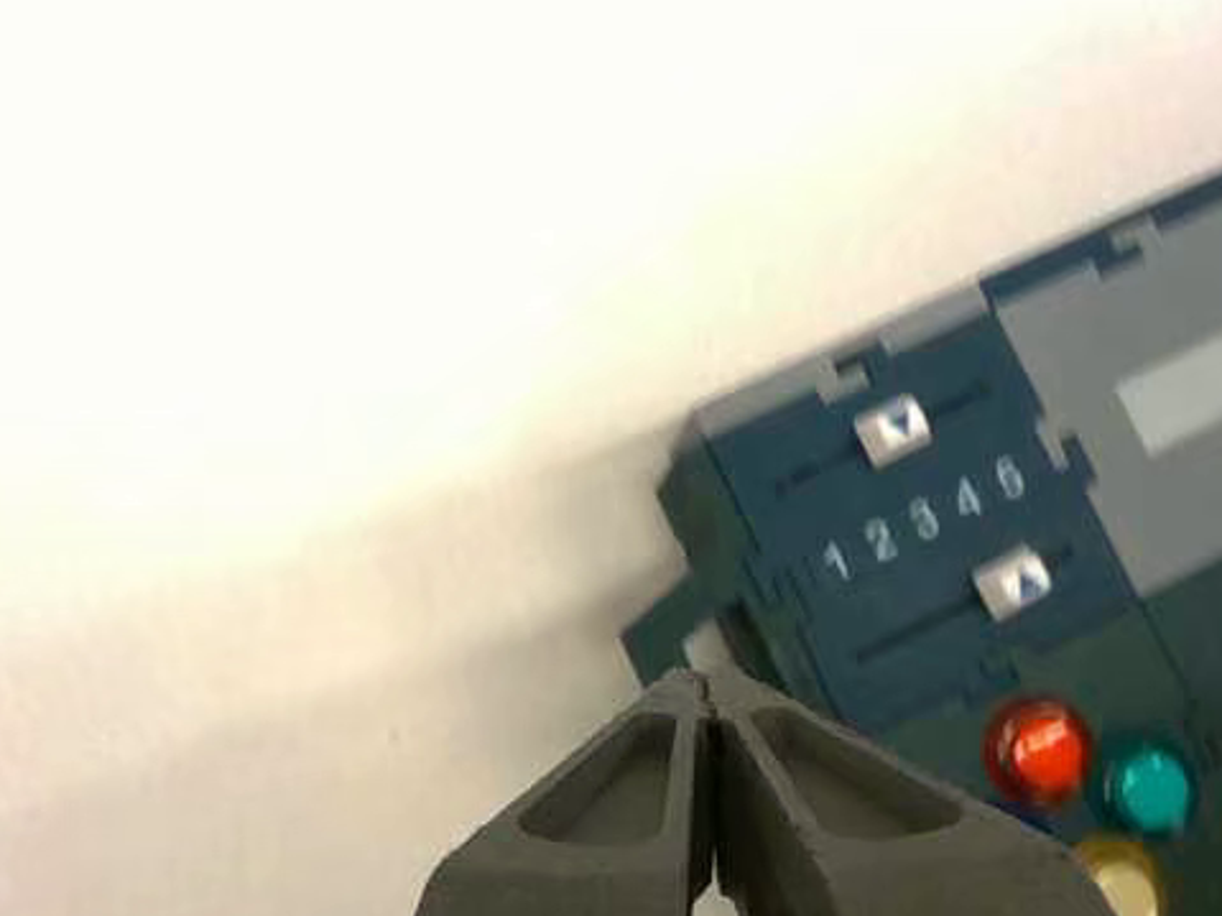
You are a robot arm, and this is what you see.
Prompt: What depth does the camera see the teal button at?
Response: roughly 31.8 centimetres

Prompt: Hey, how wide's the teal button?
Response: roughly 2.5 centimetres

